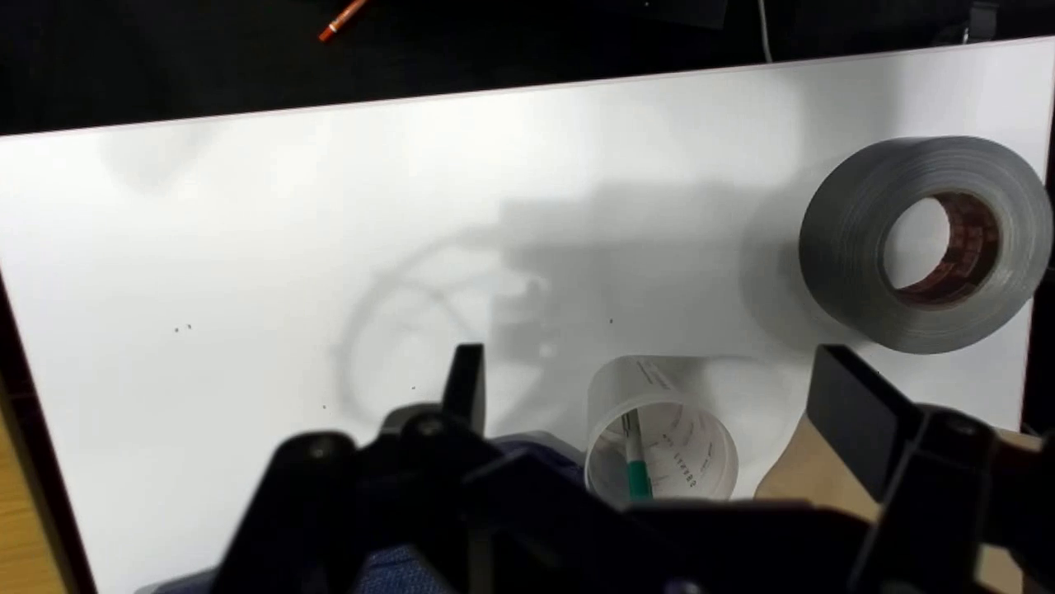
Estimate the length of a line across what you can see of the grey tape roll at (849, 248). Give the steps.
True size: about 14.1 cm
Opposite edges: (921, 138), (931, 353)
Size in pixels = sqrt((931 - 921)^2 + (353 - 138)^2) = 215 px
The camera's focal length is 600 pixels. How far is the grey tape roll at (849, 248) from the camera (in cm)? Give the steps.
Depth = focal length * true size / size in pixels = 600 * 14.1 / 215 = 39.3 cm
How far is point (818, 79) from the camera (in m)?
0.416
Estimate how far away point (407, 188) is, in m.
0.427
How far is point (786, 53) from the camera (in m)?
1.118
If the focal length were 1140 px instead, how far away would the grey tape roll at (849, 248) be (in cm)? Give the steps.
Depth = focal length * true size / size in pixels = 1140 * 14.1 / 215 = 74.8 cm
